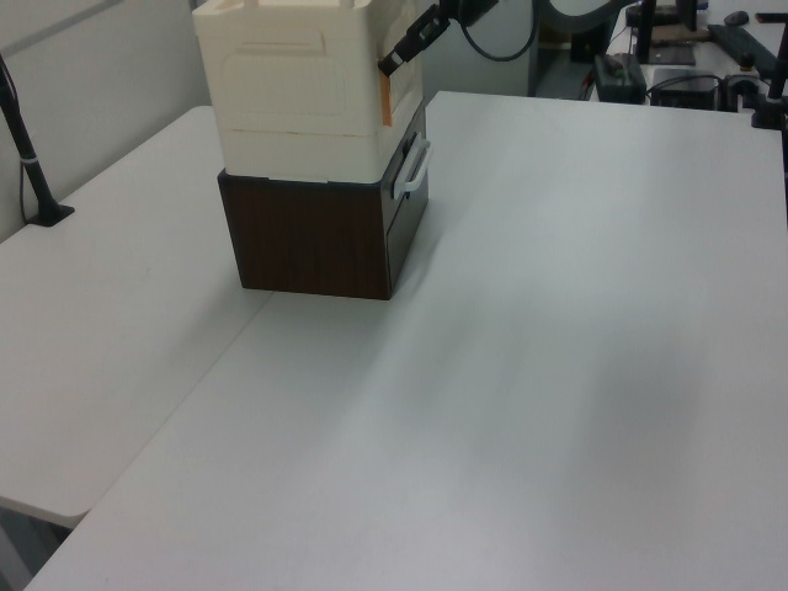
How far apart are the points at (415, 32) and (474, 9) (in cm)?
7.9
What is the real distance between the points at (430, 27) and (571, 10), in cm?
21.0
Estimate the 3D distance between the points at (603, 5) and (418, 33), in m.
0.242
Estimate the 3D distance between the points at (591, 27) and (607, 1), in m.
0.034
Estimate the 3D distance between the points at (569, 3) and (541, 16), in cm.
4.8
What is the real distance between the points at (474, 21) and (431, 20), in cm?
5.7
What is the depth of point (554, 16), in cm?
82.4
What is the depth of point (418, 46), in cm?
95.9
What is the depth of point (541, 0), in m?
0.824
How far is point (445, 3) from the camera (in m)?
0.942
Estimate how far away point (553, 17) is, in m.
0.827
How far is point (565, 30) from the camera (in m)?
0.840
